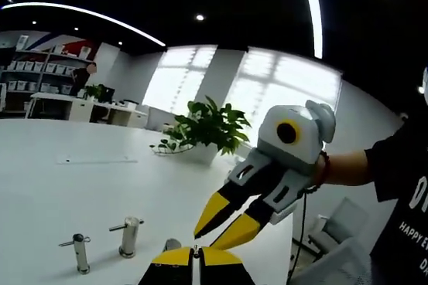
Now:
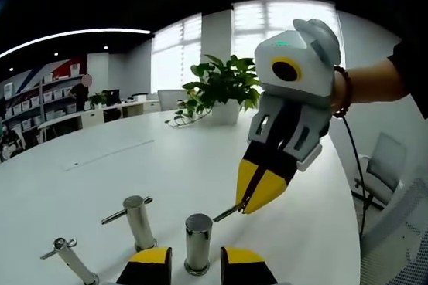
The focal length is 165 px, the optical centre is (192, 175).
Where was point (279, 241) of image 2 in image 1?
hidden
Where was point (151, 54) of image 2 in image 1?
[156, 67]
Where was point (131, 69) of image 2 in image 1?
[133, 74]
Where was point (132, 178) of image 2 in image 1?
[117, 194]
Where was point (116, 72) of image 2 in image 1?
[119, 71]
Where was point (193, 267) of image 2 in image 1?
hidden
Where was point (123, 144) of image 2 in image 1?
[110, 156]
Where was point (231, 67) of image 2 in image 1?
[223, 113]
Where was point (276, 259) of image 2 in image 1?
hidden
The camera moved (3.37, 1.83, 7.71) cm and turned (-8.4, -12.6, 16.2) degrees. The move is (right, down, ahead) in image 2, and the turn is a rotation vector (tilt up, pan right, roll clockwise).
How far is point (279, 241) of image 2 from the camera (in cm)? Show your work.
In image 1: hidden, so can't triangulate
Estimated depth ≈ 16.9 cm
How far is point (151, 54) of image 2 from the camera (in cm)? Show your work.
In image 1: (156, 67)
Lens distortion: too large to triangulate
Estimated depth ≈ 357.0 cm
